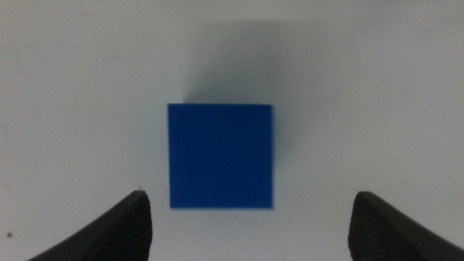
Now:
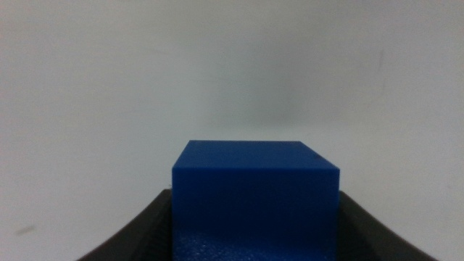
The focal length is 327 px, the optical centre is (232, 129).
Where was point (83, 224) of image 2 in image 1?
[57, 231]
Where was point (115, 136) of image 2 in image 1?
[77, 144]
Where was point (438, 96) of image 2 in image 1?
[437, 76]
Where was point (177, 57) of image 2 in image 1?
[130, 59]
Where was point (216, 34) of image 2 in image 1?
[169, 30]
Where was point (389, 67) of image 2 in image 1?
[371, 47]
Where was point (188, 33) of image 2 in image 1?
[140, 32]
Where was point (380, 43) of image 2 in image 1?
[359, 21]
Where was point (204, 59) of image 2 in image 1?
[158, 58]
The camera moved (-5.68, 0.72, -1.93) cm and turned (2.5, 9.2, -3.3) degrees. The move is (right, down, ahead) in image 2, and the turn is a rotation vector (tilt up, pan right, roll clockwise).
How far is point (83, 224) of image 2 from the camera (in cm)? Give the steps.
Match in image 1: (57, 231)
Lens distortion: small
Without the rotation = (57, 231) rotated by (-2.5, -9.2, 3.3) degrees = (-28, 246)
Parallax in x = -28 − 83 = -111 px
Pixels from centre = -28 − 232 = -260 px
Depth = (focal length × move right − pixels from centre × move ahead) / parallax = (327 × (-5.68) − (-260) × (-1.93)) / (-111) = (-1857.36 − 501.8) / (-111) = -2359.16 / (-111) = 21.3 cm
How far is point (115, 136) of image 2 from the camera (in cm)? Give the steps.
Match in image 1: (77, 144)
Lens distortion: small
Without the rotation = (77, 144) rotated by (-2.5, -9.2, 3.3) degrees = (5, 149)
Parallax in x = 5 − 115 = -110 px
Pixels from centre = 5 − 232 = -227 px
Depth = (focal length × move right − pixels from centre × move ahead) / parallax = (327 × (-5.68) − (-227) × (-1.93)) / (-110) = (-1857.36 − 438.11) / (-110) = -2295.47 / (-110) = 20.9 cm
